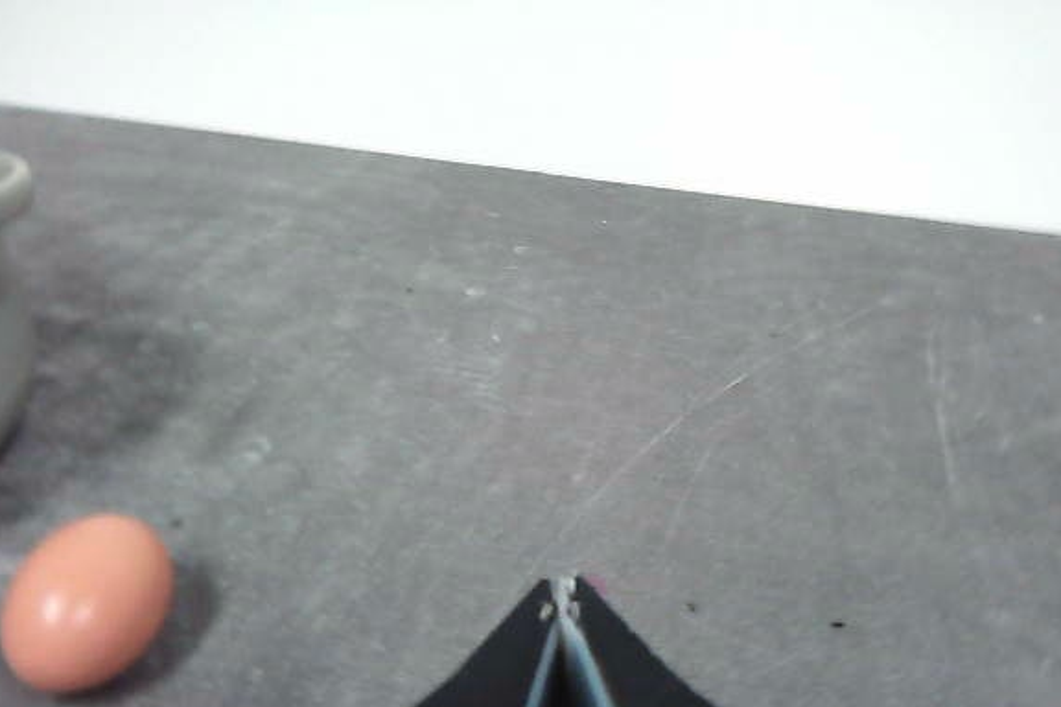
**Question:** Can you estimate how wide the egg actually is? Measure in cm.
**Answer:** 4.5 cm

